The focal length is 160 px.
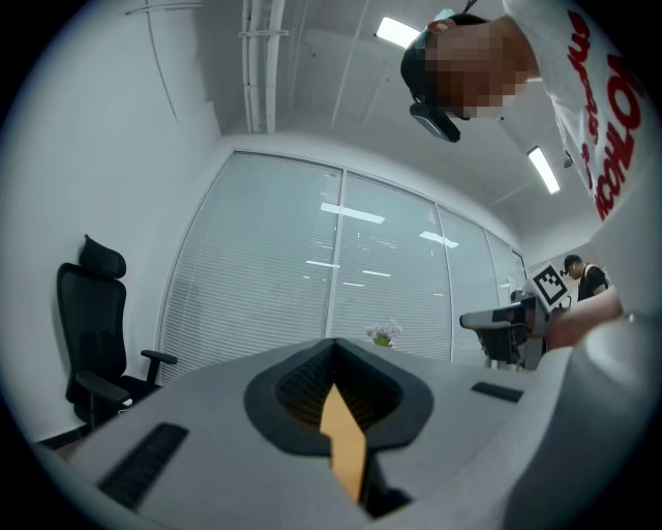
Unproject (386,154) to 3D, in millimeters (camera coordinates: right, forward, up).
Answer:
(631, 1527, 1250)

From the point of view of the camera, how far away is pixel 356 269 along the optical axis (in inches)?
40.82

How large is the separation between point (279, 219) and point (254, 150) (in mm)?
786

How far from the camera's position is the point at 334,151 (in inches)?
53.00

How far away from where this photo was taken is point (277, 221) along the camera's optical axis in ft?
3.337

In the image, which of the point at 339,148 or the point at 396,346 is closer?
the point at 396,346

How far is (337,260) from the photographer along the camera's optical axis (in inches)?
40.36

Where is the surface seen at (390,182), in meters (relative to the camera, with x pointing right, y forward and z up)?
(0.569, 1.354, 0.779)

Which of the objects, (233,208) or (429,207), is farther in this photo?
(429,207)

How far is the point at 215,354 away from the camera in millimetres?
701

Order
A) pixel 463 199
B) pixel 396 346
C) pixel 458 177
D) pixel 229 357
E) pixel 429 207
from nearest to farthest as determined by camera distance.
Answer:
pixel 229 357
pixel 396 346
pixel 429 207
pixel 463 199
pixel 458 177

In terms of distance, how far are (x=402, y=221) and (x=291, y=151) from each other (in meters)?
1.186

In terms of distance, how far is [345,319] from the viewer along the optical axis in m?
0.927

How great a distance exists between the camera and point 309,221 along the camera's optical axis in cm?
106.9

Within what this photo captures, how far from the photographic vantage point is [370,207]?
4.025ft

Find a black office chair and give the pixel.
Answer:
[93, 343]

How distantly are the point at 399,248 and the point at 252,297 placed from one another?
1094mm

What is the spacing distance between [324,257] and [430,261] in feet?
3.029
